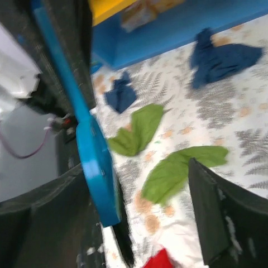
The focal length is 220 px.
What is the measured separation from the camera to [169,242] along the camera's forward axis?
305mm

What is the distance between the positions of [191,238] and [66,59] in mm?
274

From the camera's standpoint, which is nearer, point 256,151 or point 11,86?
point 256,151

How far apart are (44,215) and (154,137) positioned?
1.134ft

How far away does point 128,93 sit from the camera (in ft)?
1.627

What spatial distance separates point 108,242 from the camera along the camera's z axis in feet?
1.325

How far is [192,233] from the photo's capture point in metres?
0.295

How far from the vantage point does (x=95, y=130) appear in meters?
0.139

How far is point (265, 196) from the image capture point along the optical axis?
0.268 metres

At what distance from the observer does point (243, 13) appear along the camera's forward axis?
36.6 centimetres

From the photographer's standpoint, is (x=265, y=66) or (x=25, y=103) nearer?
(x=265, y=66)

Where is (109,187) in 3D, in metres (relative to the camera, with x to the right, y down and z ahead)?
(-0.013, 0.027, 0.113)

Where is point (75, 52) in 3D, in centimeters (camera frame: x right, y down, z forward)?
(-3.2, -4.5, 12.3)

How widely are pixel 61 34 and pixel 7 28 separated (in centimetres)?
2.6

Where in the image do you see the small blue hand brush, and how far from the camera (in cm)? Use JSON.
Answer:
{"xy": [91, 148], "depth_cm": 11.2}

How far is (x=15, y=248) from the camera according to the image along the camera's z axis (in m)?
0.062

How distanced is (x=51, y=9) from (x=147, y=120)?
309 millimetres

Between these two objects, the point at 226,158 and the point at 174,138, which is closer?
the point at 226,158
